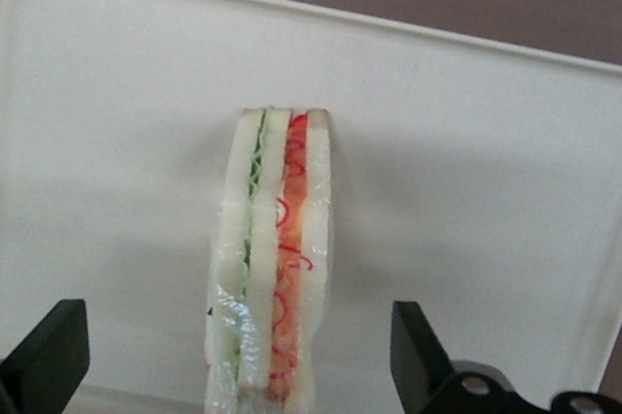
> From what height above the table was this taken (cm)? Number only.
28
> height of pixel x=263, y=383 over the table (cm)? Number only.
9
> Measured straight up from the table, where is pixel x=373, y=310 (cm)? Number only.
0
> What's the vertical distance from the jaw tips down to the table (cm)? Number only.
13
